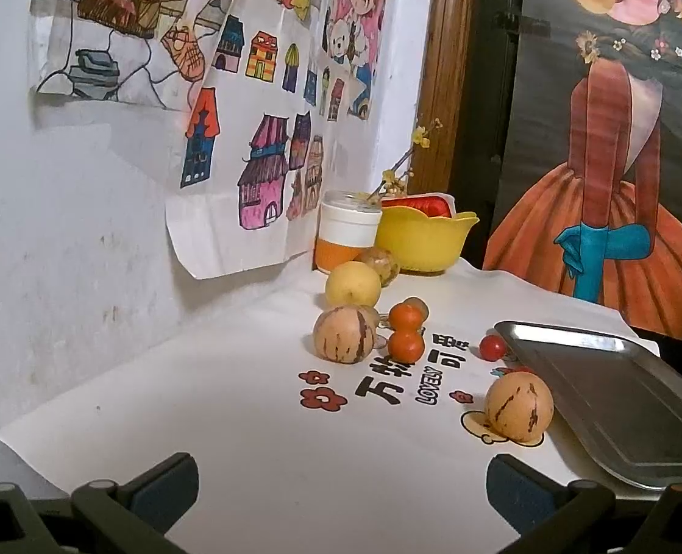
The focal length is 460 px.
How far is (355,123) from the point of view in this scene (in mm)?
690

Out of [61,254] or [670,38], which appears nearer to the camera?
[61,254]

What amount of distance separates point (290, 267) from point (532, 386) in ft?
1.145

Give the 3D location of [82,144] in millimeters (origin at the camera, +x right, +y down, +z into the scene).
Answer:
(-147, -82, 224)

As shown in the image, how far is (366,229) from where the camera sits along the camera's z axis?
1.961ft

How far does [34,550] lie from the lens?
54 millimetres

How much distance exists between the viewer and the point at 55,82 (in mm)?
191

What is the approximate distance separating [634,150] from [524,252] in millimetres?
389

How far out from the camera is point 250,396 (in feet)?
0.898

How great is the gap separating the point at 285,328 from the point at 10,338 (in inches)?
9.46

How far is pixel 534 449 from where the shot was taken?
0.835ft

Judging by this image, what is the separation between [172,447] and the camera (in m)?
0.208

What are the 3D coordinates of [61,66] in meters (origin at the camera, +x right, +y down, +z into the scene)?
(-0.147, -0.120, 0.190)

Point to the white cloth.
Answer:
[229,412]

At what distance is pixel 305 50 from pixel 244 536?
44.5 cm

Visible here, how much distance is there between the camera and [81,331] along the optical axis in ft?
0.813

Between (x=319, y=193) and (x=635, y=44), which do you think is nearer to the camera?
(x=319, y=193)

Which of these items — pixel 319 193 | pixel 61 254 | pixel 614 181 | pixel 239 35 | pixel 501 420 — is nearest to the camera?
pixel 61 254
